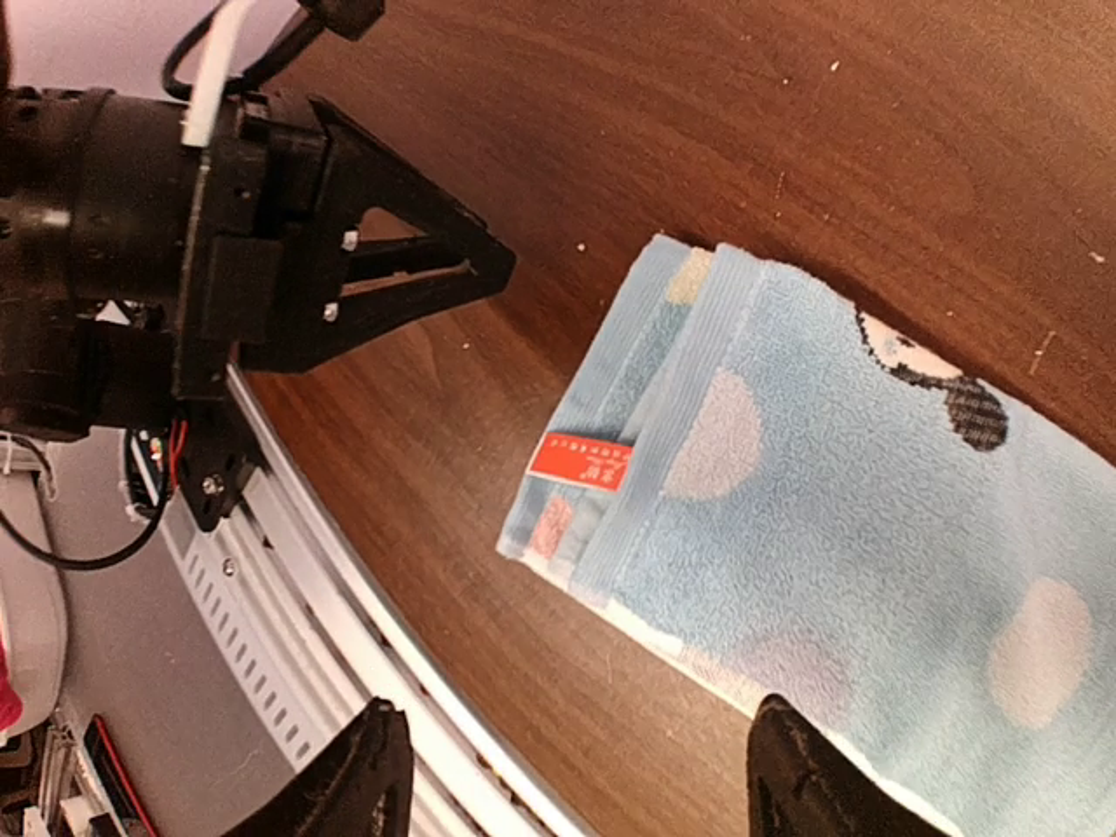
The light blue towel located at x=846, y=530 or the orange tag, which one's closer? light blue towel
